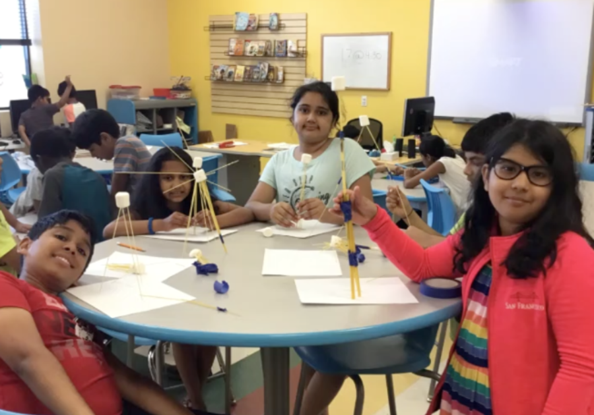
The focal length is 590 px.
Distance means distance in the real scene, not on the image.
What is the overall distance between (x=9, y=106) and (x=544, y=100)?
5.63 m

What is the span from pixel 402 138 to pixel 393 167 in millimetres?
870

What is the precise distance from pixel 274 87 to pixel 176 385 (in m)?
5.29

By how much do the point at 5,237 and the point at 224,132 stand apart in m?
6.19

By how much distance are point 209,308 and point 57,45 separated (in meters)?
6.55

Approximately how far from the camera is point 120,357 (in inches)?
113

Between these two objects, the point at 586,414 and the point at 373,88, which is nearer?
the point at 586,414

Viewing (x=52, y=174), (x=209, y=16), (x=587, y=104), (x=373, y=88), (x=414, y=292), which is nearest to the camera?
(x=414, y=292)

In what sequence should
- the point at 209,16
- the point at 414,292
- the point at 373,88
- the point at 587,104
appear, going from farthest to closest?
the point at 209,16 > the point at 373,88 > the point at 587,104 > the point at 414,292

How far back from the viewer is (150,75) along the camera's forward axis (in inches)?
322

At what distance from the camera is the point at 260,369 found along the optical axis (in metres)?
2.87

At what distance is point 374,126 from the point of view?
583 centimetres

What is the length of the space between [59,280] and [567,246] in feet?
3.96

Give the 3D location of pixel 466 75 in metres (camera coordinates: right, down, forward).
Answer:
(1.72, -1.35, 6.00)

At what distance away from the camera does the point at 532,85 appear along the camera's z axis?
559cm

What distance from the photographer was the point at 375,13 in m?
6.47

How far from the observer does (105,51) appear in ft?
24.7

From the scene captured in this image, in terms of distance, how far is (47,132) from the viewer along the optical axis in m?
2.86

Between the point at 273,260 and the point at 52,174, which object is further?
the point at 52,174

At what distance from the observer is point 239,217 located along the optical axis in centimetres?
216

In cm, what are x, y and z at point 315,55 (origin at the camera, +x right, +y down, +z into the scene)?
(22, -180, 698)

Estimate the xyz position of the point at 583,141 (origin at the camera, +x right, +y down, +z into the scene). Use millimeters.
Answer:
(2599, -601, 5348)
